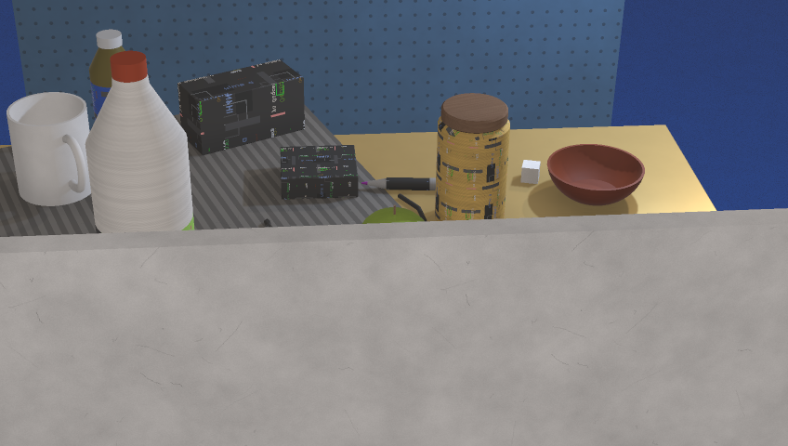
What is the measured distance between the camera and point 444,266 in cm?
86.5

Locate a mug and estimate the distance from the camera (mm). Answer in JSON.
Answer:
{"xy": [50, 148], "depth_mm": 1449}

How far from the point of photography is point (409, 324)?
887mm

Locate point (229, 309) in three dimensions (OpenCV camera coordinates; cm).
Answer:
(-11.1, 5.9, 86.7)

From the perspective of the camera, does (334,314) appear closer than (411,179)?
Yes

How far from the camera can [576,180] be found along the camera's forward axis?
154.5 centimetres

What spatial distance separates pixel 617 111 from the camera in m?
3.63

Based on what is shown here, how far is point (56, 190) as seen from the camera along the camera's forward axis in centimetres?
147.7

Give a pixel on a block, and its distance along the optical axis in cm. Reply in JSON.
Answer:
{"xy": [530, 172], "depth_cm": 153.9}

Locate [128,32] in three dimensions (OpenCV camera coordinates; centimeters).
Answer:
(-38.3, -27.5, 185.7)

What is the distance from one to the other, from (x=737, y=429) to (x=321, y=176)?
2.182 feet

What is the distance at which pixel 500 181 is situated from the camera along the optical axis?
4.646ft

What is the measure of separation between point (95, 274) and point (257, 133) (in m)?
0.80

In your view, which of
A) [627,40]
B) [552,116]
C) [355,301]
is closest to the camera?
[355,301]

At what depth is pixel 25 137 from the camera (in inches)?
56.82

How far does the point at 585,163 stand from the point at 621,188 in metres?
0.10

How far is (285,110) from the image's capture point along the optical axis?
1631 mm

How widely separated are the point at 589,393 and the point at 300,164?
2.183 feet

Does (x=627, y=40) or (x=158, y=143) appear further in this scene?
(x=627, y=40)
